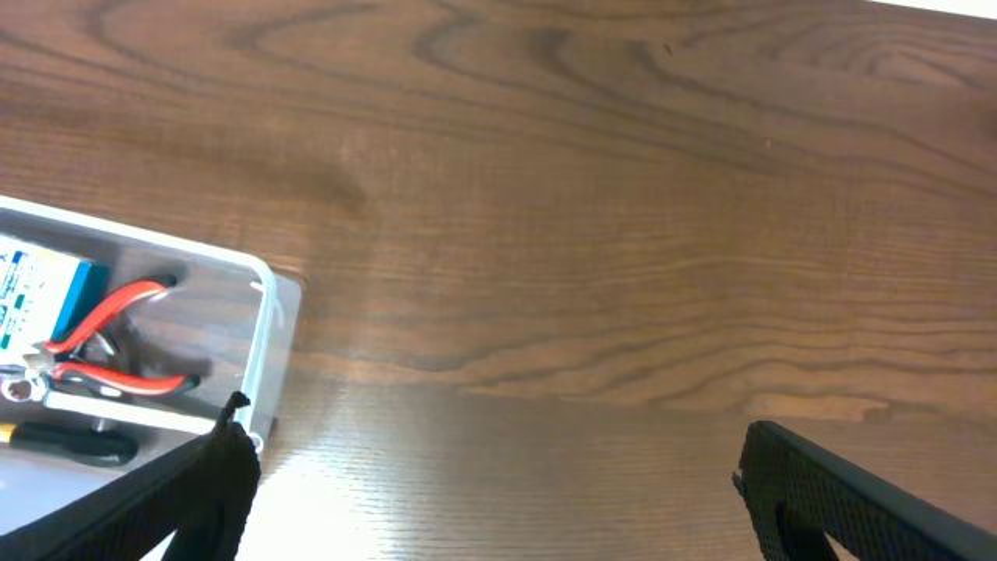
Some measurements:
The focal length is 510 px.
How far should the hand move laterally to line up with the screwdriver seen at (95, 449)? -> 26.3cm to the left
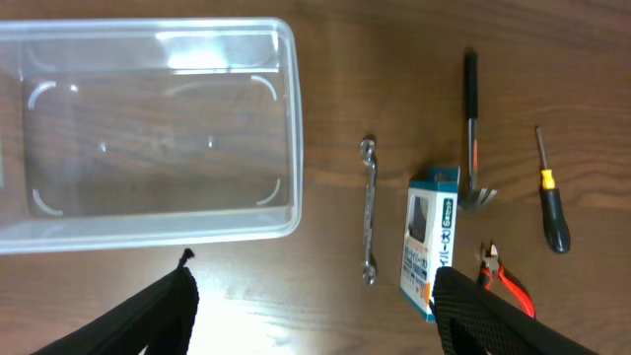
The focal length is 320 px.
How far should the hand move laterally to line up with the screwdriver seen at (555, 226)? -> 28.1cm to the right
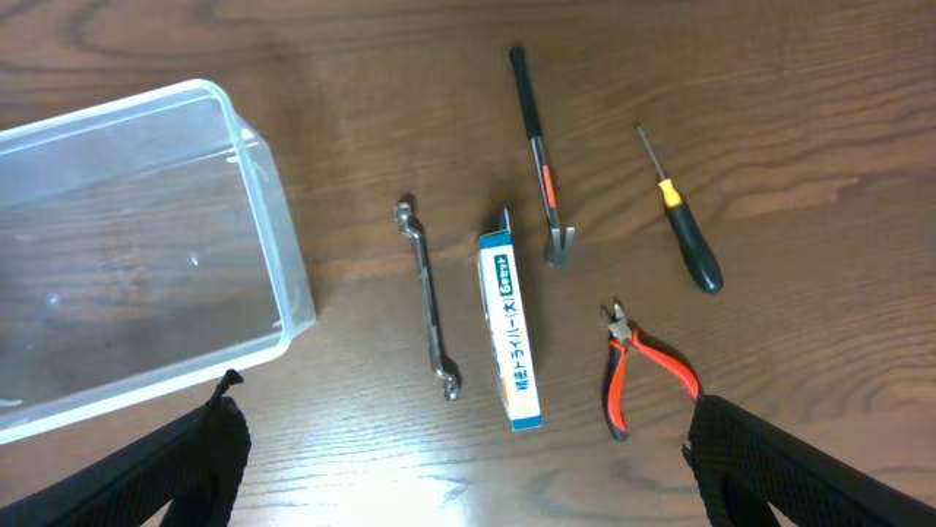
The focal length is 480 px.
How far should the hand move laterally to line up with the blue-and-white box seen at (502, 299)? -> 2.4cm to the right
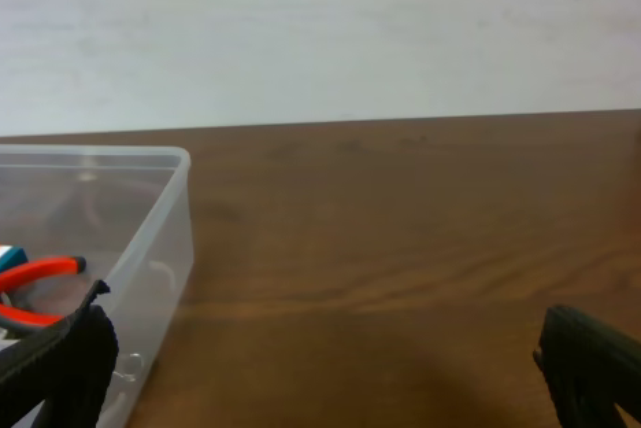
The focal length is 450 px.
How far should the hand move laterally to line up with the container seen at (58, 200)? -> 22.8cm to the left
